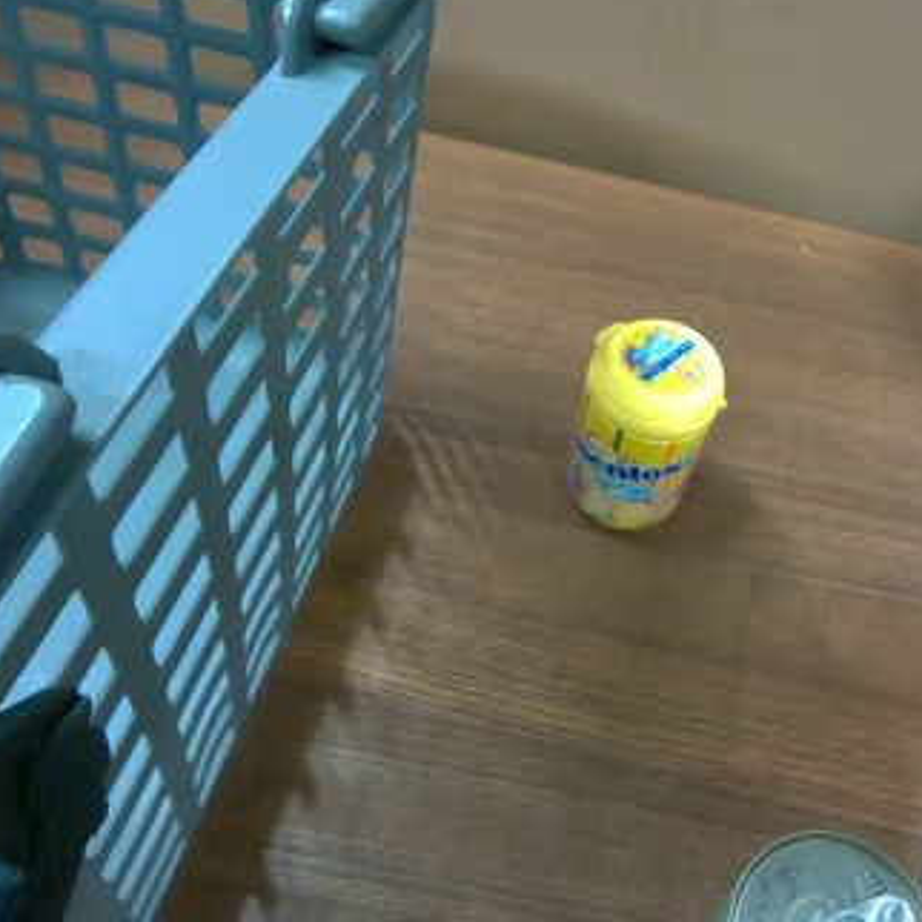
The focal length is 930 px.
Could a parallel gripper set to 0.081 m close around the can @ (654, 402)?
yes
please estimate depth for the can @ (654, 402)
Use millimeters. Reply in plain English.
The range from the camera to the can @ (654, 402) is 371 mm.
